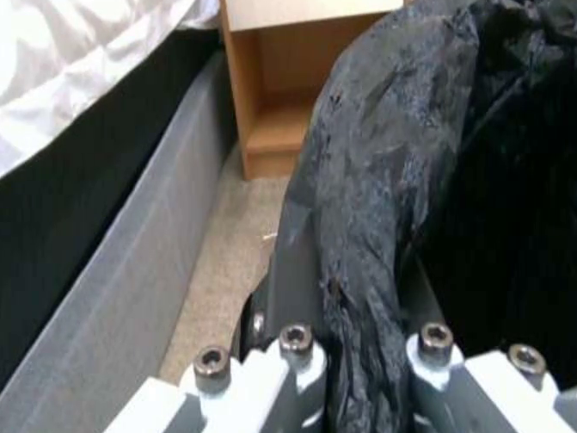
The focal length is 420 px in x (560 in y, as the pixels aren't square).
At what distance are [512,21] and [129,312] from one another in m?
0.55

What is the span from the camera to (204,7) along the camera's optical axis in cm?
92.3

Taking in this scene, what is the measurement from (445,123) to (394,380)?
61 mm

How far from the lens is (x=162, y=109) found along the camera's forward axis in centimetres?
82.2

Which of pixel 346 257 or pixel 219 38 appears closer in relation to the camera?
pixel 346 257

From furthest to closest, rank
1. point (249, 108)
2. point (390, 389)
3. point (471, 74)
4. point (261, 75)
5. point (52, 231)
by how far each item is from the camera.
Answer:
point (261, 75), point (249, 108), point (52, 231), point (471, 74), point (390, 389)

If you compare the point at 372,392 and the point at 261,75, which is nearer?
the point at 372,392

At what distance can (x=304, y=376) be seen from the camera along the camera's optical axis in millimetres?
88

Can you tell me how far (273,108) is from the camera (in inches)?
46.52

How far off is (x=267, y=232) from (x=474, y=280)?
2.307 feet

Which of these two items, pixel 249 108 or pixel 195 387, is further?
pixel 249 108

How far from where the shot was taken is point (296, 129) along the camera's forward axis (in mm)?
1077

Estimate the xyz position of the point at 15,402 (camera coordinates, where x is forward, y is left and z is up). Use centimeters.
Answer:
(41.9, 27.4, -14.0)

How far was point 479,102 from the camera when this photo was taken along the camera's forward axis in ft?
0.54

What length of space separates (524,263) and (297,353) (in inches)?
6.44

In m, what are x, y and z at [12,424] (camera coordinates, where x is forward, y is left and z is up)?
(0.405, 0.268, -0.152)

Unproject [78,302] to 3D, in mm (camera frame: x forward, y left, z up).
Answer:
(518, 258, -80)

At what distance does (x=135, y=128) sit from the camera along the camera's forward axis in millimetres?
715

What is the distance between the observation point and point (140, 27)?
60.4cm

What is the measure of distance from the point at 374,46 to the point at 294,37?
1129mm

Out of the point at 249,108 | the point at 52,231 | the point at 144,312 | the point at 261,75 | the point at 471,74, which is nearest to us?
the point at 471,74

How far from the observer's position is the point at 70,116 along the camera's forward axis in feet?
1.51

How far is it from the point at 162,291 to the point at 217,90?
491 mm
